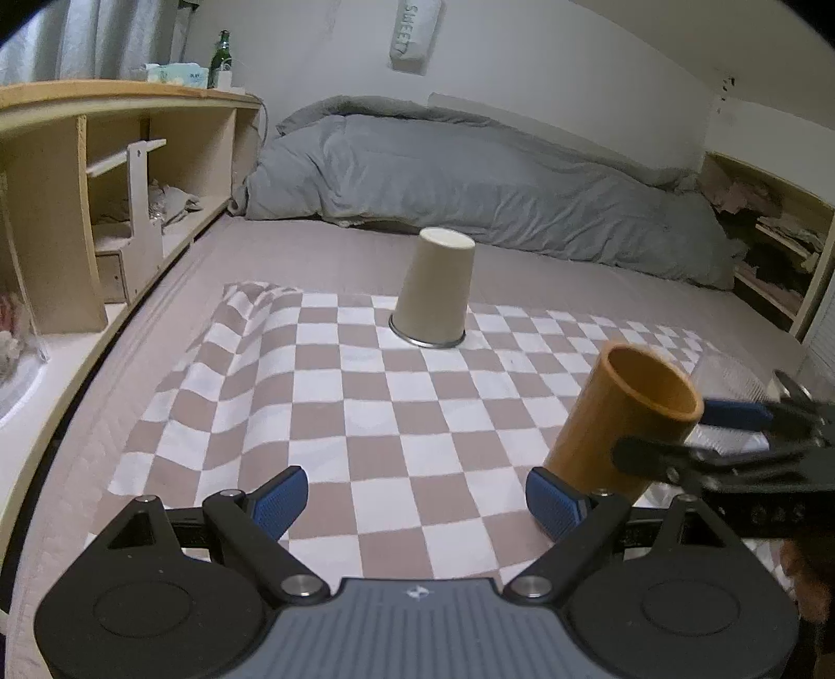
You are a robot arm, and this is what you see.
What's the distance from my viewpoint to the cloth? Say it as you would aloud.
thirty-one centimetres
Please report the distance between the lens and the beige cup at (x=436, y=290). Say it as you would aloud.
thirty-seven centimetres
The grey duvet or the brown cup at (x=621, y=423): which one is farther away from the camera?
the grey duvet
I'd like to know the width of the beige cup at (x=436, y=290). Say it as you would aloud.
seven centimetres
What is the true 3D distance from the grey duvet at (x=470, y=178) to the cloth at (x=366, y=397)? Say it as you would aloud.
eighty-seven centimetres
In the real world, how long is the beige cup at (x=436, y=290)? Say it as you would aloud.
twelve centimetres
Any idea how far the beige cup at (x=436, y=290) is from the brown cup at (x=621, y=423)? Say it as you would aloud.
twenty-four centimetres
